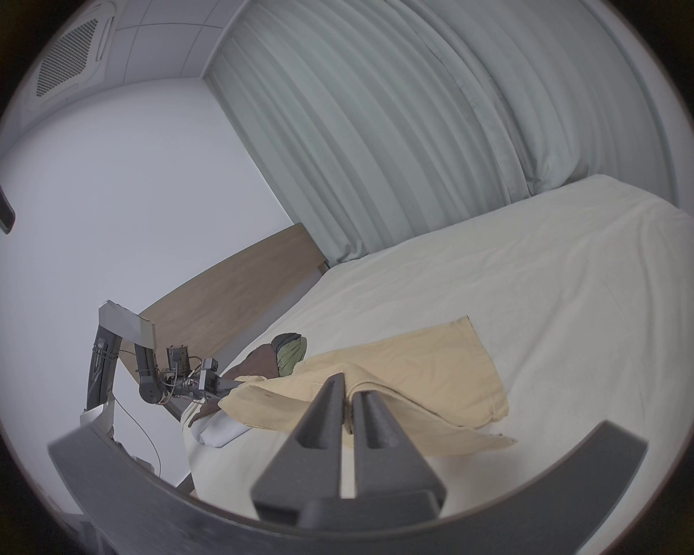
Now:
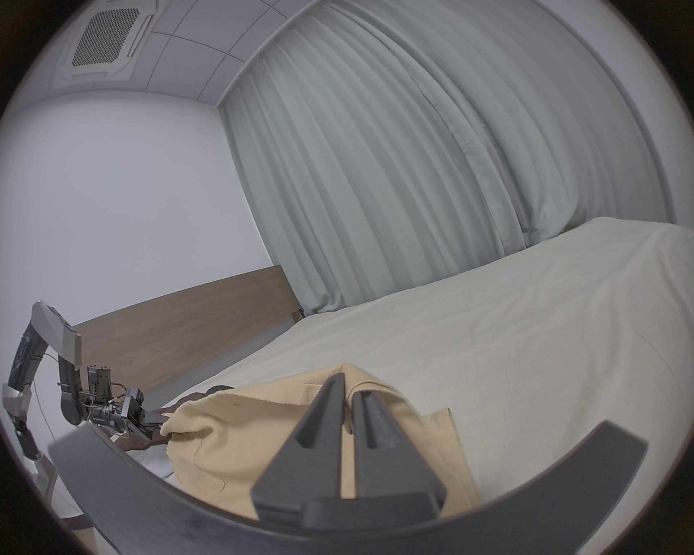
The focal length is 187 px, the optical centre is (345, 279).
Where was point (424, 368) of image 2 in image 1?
[446, 294]
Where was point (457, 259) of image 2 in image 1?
[467, 205]
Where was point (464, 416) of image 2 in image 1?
[476, 320]
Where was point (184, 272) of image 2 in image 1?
[216, 246]
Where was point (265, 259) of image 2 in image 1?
[284, 219]
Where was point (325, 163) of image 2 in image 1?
[334, 119]
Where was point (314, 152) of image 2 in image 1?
[320, 110]
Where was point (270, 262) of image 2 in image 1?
[290, 221]
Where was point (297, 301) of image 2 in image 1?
[322, 254]
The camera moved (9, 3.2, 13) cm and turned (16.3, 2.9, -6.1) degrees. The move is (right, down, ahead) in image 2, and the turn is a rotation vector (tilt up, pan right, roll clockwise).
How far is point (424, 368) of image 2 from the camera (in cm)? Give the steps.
Match in image 1: (446, 294)
Lens distortion: too large to triangulate
Depth by eye ≈ 32.2 cm
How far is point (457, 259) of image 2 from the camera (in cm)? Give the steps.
Match in image 1: (467, 205)
Lens distortion: too large to triangulate
Depth by eye ≈ 88.1 cm
